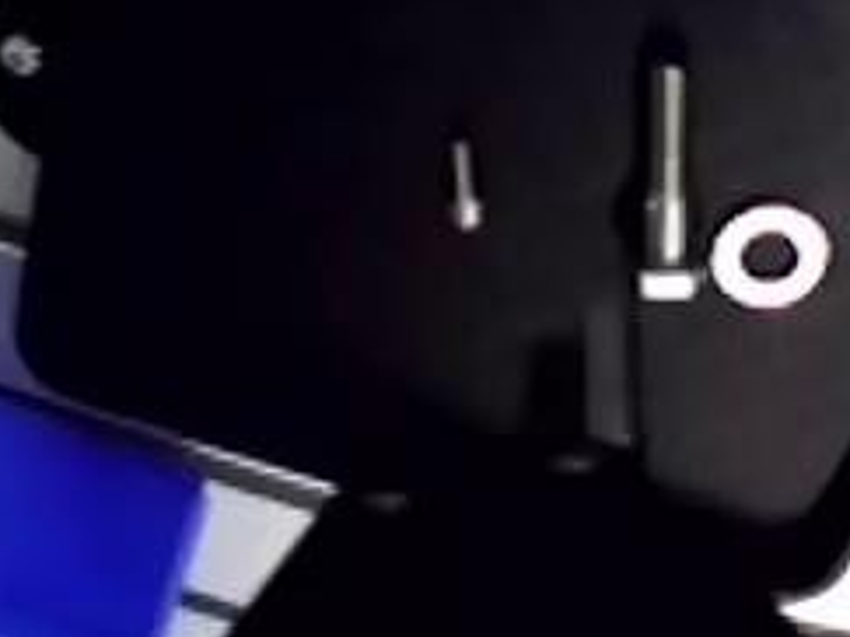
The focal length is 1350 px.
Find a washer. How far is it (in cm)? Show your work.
Location: (771, 222)
Edges: (711, 257), (830, 257)
Size in the image = 830 - 711 = 119 px
Actual size: about 2.5 cm
Depth = focal length * actual size / size in the image = 1350 * 2.5 / 119 = 28.4 cm
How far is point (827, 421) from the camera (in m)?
0.303
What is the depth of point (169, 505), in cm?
30.3
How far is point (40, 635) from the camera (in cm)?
25.2
